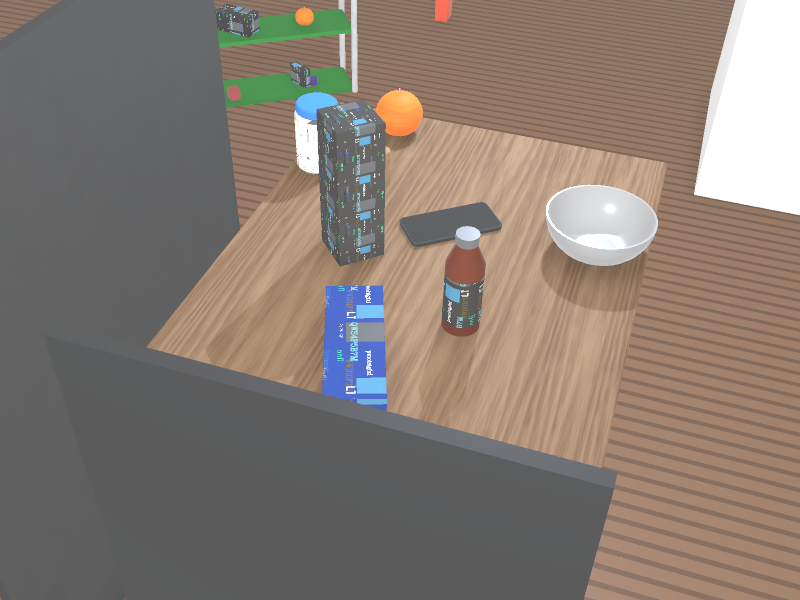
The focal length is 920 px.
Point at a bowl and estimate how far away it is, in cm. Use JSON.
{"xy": [600, 224], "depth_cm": 137.8}
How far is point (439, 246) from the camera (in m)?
1.35
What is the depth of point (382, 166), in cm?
122.9
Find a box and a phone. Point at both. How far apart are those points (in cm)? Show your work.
Box: at (355, 345), depth ≈ 107.5 cm
Phone: at (447, 223), depth ≈ 137.6 cm
Offset in the image plane ≈ 20.8 cm
Depth offset = 137.6 − 107.5 = 30.1 cm
Straight-line distance = √(offset in the image plane² + depth offset²) = √(20.8² + 30.1²) = 36.6 cm
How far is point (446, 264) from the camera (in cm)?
114.7
